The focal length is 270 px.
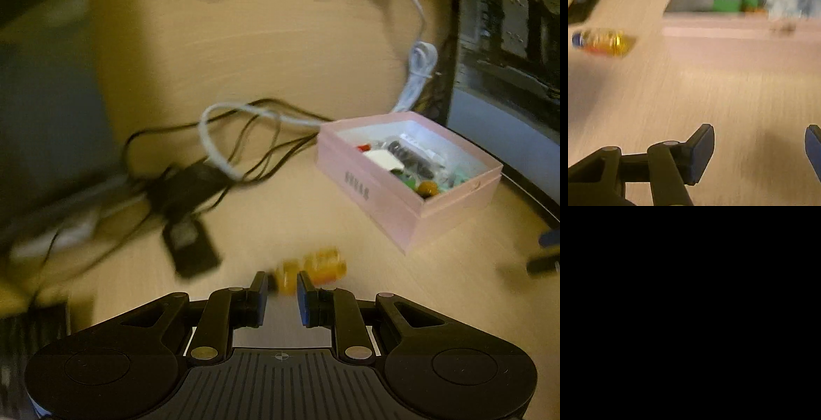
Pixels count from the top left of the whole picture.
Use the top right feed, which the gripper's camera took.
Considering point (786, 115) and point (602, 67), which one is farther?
point (602, 67)

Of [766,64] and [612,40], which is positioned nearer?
[766,64]

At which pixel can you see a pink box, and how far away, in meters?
(770, 41), 0.221 meters

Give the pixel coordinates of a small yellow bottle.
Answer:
[603,41]

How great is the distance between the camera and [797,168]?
0.202 meters

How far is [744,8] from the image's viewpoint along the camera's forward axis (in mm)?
286

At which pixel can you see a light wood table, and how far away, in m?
[792,104], 0.233 m

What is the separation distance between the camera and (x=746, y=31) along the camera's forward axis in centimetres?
22.1

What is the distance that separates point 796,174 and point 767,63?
0.103 metres

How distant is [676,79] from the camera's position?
278 mm

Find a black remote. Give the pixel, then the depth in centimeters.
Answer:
(581, 3), 38.6 centimeters

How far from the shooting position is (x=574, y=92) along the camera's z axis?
30.3 cm

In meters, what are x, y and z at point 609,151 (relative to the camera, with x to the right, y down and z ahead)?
(-0.029, 0.017, 0.090)

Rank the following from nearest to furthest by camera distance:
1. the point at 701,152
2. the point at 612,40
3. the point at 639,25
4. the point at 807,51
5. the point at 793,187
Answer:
the point at 701,152, the point at 793,187, the point at 807,51, the point at 612,40, the point at 639,25

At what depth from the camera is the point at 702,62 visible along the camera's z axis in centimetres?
26.8

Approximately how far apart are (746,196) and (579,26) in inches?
12.82

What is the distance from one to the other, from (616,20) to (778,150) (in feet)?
0.894

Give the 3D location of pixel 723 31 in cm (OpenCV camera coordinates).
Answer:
(2.4, -6.0, 22.7)

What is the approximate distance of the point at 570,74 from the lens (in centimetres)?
32.2

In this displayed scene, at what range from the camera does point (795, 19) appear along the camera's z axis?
0.199 metres

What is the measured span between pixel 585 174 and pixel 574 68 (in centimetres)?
28.0
